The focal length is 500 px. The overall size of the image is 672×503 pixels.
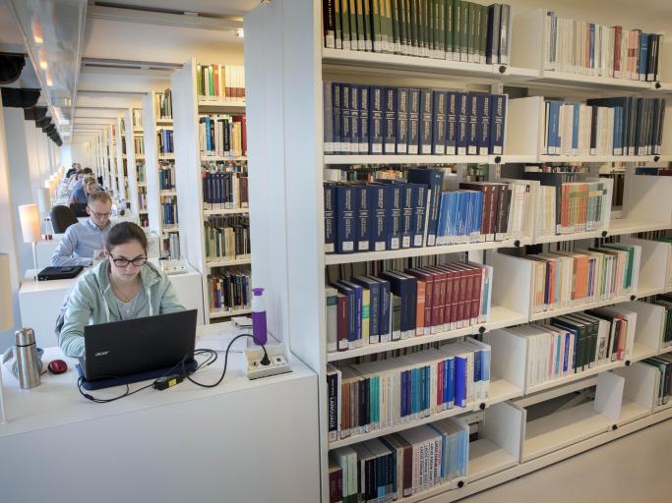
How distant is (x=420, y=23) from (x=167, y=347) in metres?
1.78

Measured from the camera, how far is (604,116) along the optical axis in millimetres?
2886

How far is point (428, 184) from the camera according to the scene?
241cm

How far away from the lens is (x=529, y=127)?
267 centimetres

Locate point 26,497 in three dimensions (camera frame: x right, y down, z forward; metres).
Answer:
(-1.07, 0.85, 1.76)

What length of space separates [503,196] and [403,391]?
1109 mm

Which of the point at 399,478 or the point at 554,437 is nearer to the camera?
the point at 399,478

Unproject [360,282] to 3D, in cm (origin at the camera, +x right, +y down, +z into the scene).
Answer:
(12, 15, 239)

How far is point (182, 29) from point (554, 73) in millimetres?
2373

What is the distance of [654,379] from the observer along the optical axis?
3.39 metres

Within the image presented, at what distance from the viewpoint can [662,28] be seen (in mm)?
3777

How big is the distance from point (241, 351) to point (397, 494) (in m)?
1.06

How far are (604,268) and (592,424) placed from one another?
1070 millimetres

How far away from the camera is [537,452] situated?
298 centimetres

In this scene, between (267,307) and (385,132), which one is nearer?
(385,132)

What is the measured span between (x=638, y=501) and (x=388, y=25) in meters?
2.83

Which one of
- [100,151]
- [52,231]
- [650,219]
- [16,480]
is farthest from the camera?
[100,151]

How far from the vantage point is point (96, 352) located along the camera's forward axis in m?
1.98

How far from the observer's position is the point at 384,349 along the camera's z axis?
7.77ft

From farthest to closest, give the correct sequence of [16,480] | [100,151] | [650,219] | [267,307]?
[100,151] > [650,219] > [267,307] > [16,480]

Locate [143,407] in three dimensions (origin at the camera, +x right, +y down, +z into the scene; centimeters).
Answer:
(-73, 59, 191)

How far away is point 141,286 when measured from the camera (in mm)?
2564

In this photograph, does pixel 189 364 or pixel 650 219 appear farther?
pixel 650 219
